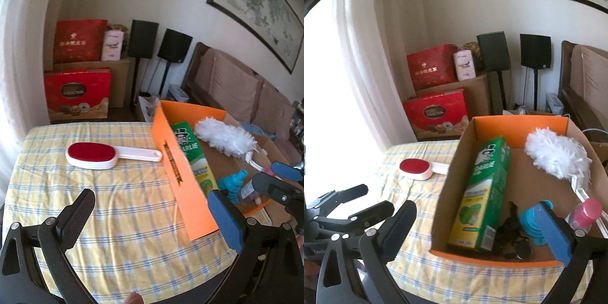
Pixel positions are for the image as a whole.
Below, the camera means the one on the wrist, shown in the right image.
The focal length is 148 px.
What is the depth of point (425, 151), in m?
0.428
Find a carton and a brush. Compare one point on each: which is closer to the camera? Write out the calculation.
Carton: pixel (486, 192), depth: about 22.6 cm
Brush: pixel (418, 169), depth: about 34.4 cm
Compare the depths: 22.6 < 34.4
Closer: carton
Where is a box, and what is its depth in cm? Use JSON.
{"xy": [450, 173], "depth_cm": 23.4}
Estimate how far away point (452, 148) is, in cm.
41.8
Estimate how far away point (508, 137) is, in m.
0.356
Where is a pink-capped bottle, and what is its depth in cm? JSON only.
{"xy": [587, 213], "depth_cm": 11.4}
